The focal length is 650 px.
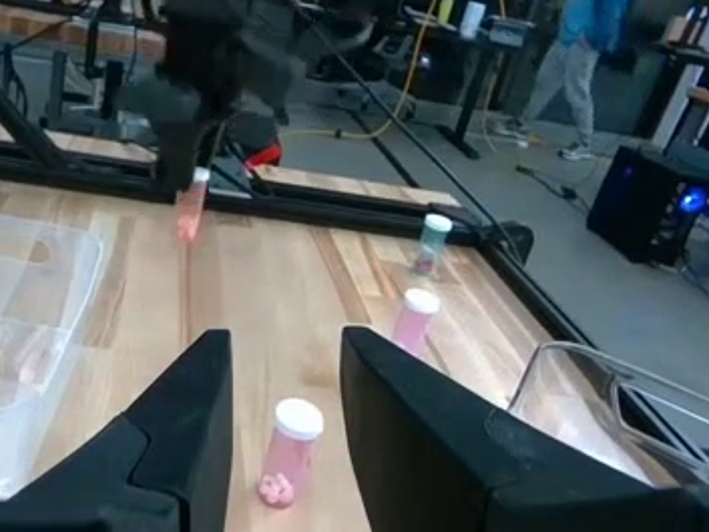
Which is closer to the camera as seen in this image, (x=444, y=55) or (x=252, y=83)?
(x=252, y=83)

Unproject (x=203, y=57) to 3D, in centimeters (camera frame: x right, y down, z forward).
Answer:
(-10.5, -14.5, 43.9)

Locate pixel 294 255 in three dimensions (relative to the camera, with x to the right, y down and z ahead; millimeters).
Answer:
(-63, -10, 654)

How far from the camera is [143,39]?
152.8 centimetres

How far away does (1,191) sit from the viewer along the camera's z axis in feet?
2.00

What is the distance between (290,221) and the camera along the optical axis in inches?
28.47

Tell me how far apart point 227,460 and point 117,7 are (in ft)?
5.96

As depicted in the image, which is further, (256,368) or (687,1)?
(687,1)

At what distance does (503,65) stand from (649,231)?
1846mm

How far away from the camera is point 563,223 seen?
152.20 inches

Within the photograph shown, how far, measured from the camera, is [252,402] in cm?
43.9

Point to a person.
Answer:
(585, 25)

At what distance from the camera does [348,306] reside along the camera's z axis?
0.59 m

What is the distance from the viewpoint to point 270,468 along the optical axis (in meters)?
0.36

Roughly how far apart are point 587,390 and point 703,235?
4.06 meters

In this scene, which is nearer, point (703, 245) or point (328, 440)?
point (328, 440)

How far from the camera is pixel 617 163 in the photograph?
3810 mm

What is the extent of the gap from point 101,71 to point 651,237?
294.2cm
